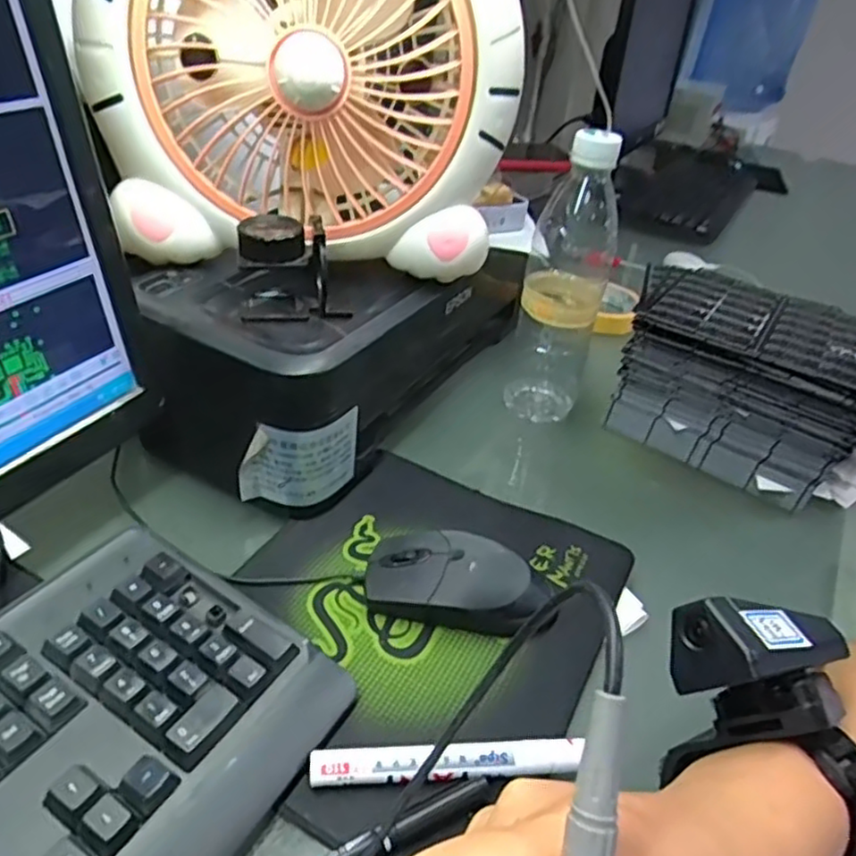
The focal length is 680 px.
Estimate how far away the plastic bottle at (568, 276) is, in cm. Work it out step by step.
Edge pixels: (606, 129), (527, 420)
Real span ~ 24.3 cm
Apparent span = sqrt((606 - 527)**2 + (420 - 129)**2) = 302 px
Distance = focal length * real span / apparent span = 680 * 24.3 / 302 = 54.7 cm
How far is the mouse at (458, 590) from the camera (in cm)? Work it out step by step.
Edge pixels: (367, 563), (549, 596)
Real span ~ 11.0 cm
Apparent span = sqrt((549 - 367)**2 + (596 - 563)**2) = 185 px
Distance = focal length * real span / apparent span = 680 * 11.0 / 185 = 40.4 cm
